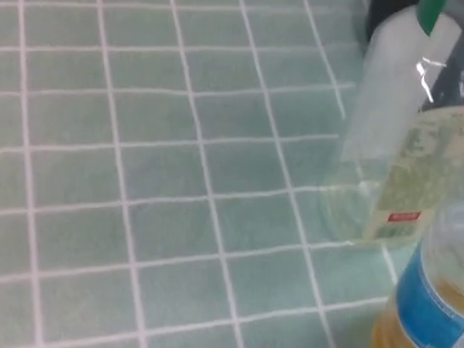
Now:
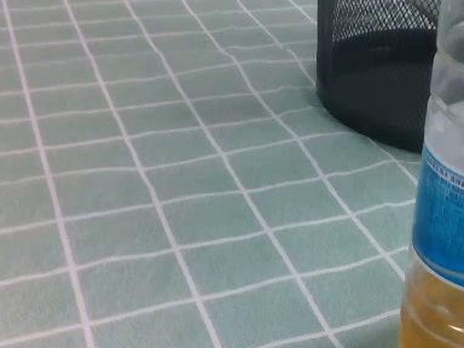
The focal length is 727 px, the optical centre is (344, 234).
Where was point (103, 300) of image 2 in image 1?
[147, 242]
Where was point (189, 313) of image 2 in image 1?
[214, 269]
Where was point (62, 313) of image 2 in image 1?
[114, 249]
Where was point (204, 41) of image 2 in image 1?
out of view
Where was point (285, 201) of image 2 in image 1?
[311, 159]
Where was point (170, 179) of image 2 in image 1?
[216, 112]
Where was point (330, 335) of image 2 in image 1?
[321, 312]
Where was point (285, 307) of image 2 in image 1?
[291, 278]
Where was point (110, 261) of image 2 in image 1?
[157, 202]
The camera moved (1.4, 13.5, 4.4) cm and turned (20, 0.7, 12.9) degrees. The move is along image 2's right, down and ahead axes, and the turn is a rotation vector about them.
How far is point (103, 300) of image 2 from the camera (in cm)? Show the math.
Match in image 1: (147, 242)
Lens distortion: small
Without the rotation = (147, 242) rotated by (-20, -0.7, -12.9) degrees = (159, 557)
Shift in y = 557 - 300 = 257 px
Pixels from centre = 557 - 234 = 323 px
Depth = (focal length · move down - pixels from centre · move ahead) / shift = (727 · 13.5 - 323 · 4.4) / 257 = (9814.5 - 1421.2) / 257 = 8393.3 / 257 = 32.7 cm
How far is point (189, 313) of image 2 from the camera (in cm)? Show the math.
Match in image 1: (214, 269)
Lens distortion: small
Without the rotation = (214, 269) rotated by (-20, -0.7, -12.9) degrees = (235, 570)
Shift in y = 570 - 313 = 257 px
Pixels from centre = 570 - 234 = 336 px
Depth = (focal length · move down - pixels from centre · move ahead) / shift = (727 · 13.5 - 336 · 4.4) / 257 = (9814.5 - 1478.4) / 257 = 8336.1 / 257 = 32.4 cm
